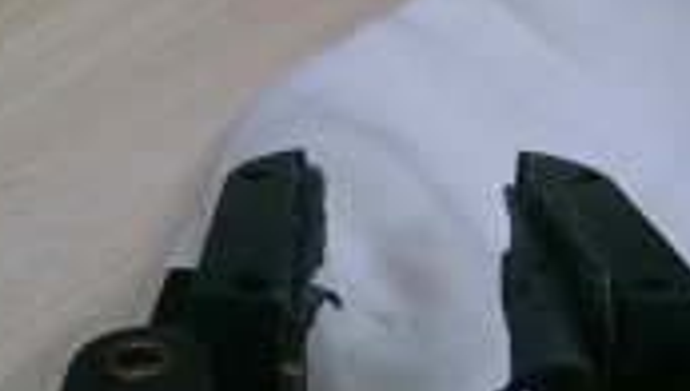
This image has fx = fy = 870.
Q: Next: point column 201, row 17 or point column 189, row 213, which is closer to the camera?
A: Point column 189, row 213.
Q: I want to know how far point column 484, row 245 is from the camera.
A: Approximately 6in.
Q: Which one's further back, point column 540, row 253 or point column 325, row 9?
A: Point column 325, row 9.
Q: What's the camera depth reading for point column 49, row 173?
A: Approximately 6in.
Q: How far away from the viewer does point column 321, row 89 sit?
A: Approximately 6in.
